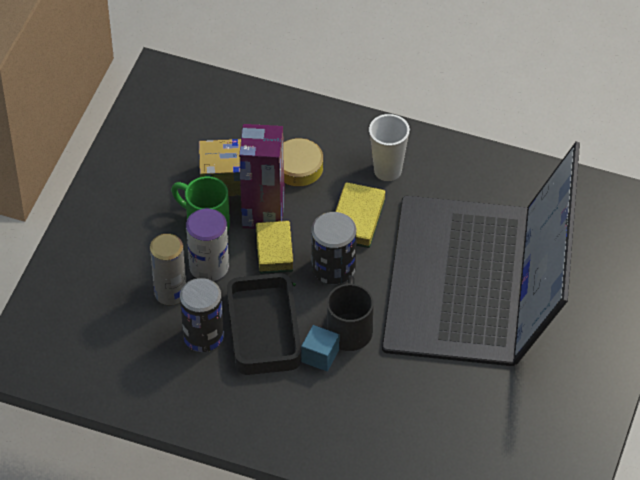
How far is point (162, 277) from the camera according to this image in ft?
12.617

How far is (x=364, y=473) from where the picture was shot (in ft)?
12.184

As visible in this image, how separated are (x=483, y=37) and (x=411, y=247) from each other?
162.1 centimetres

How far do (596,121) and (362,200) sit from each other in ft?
4.784

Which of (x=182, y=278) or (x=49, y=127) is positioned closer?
(x=182, y=278)

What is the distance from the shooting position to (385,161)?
4.019m

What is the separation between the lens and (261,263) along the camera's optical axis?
392.7 centimetres

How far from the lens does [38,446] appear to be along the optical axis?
4.821 metres

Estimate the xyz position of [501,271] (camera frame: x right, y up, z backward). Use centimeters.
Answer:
(30.3, -5.3, -393.7)

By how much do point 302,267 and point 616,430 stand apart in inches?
23.51

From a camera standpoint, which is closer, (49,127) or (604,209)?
(604,209)

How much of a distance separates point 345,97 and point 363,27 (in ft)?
0.720

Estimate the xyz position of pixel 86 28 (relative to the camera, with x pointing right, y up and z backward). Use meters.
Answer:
(-0.515, 0.467, -5.211)

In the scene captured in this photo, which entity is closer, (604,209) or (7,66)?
(604,209)

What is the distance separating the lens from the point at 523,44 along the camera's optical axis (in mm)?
5484

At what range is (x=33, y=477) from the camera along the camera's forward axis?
4777 millimetres

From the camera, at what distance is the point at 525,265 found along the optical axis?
154.46 inches
